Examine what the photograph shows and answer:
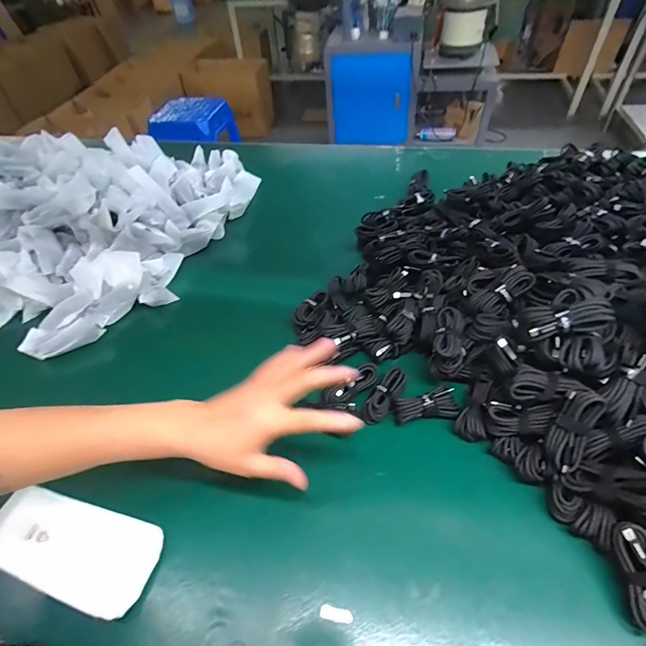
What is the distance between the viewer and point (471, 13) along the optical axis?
72.90 inches

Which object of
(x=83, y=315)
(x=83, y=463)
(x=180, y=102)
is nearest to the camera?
(x=83, y=463)

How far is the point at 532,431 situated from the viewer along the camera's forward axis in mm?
402

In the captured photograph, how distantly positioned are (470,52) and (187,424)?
7.857ft

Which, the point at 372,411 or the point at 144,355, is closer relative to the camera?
the point at 372,411

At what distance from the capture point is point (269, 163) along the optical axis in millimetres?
867

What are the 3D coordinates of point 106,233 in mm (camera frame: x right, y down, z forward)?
(-387, -161, 683)

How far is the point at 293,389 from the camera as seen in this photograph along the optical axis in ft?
1.198

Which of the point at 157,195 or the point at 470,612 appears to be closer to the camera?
the point at 470,612

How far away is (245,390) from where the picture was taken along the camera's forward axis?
0.381 metres

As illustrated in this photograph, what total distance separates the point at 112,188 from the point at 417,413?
2.143 feet

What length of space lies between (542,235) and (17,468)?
0.704 meters

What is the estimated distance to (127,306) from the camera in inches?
24.38

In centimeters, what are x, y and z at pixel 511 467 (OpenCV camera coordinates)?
(20.6, 15.8, 41.9)

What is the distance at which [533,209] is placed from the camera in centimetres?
59.7

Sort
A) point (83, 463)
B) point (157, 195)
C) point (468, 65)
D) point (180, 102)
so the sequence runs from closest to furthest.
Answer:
point (83, 463)
point (157, 195)
point (180, 102)
point (468, 65)

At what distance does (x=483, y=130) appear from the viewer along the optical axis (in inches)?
82.74

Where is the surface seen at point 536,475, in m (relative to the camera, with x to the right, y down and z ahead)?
(0.220, 0.157, 0.394)

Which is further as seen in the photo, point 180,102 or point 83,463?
point 180,102

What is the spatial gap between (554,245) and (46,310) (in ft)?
2.568

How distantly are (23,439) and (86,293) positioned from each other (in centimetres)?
36.4

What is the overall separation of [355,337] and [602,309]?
0.266m

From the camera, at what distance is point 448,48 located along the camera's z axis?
1.981m
